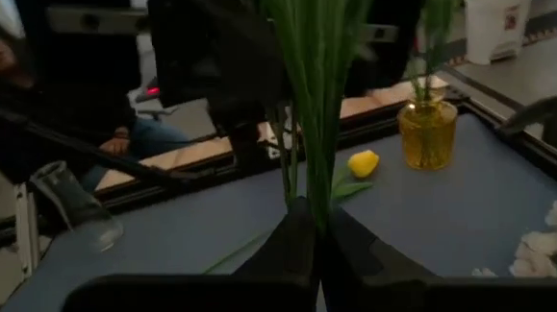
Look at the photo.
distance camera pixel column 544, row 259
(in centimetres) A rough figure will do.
25 cm.
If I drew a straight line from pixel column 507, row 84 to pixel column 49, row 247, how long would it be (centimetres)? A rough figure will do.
261 cm.
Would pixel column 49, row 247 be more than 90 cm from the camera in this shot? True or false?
False.
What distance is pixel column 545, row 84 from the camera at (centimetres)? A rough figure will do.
197 cm.
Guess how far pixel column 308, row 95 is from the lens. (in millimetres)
81 mm.
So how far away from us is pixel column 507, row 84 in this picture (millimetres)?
2113 mm.
